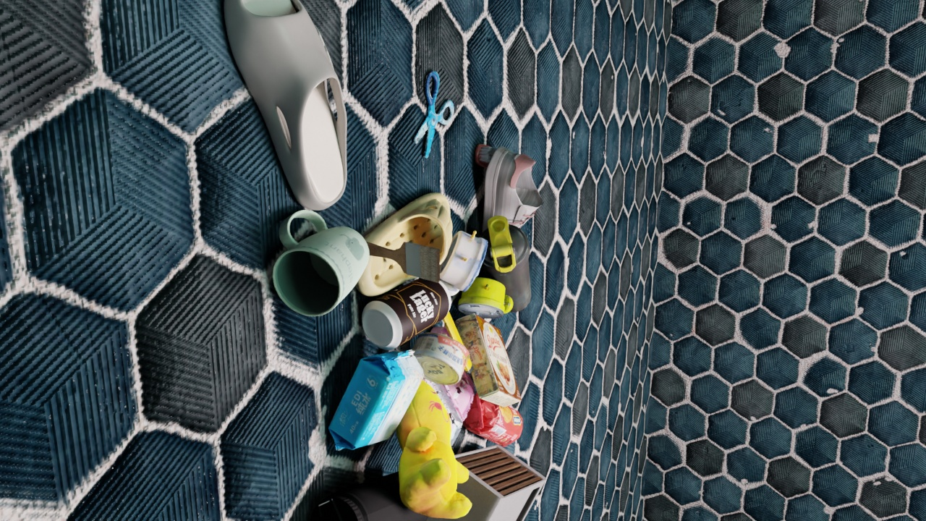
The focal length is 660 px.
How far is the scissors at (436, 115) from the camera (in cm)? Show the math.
Edge pixels: (439, 74), (423, 157)
Physical size parallel to the image plane: about 12.9 cm
Size in the image = sqrt((439 - 423)^2 + (157 - 74)^2) = 85 px
Distance = focal length * physical size / size in the image = 660 * 12.9 / 85 = 100.2 cm
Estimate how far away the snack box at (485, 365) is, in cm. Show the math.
Edge pixels: (473, 314), (501, 405)
Physical size parallel to the image plane: about 17.1 cm
Size in the image = sqrt((501 - 473)^2 + (405 - 314)^2) = 95 px
Distance = focal length * physical size / size in the image = 660 * 17.1 / 95 = 118.8 cm
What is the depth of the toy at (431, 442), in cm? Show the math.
Edge pixels: (425, 380), (436, 517)
Physical size parallel to the image plane: about 19.5 cm
Size in the image = sqrt((436 - 425)^2 + (517 - 380)^2) = 137 px
Distance = focal length * physical size / size in the image = 660 * 19.5 / 137 = 93.9 cm
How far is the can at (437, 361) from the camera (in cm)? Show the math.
Edge pixels: (414, 355), (469, 355)
Physical size parallel to the image plane: about 8.3 cm
Size in the image = 469 - 414 = 55 px
Distance = focal length * physical size / size in the image = 660 * 8.3 / 55 = 99.6 cm
